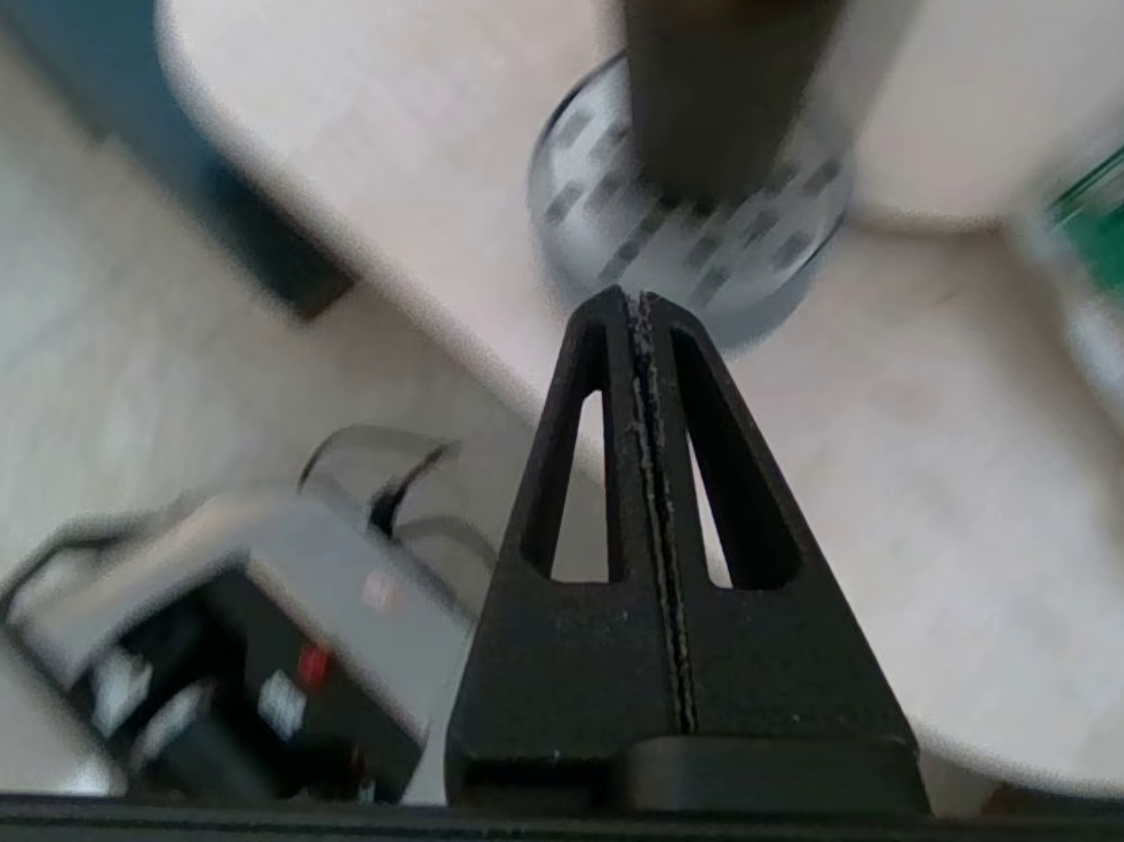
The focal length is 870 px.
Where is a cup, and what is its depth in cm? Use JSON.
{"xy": [731, 31], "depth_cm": 23.3}
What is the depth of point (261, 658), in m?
0.839
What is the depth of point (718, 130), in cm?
28.0
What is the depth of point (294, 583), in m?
0.860
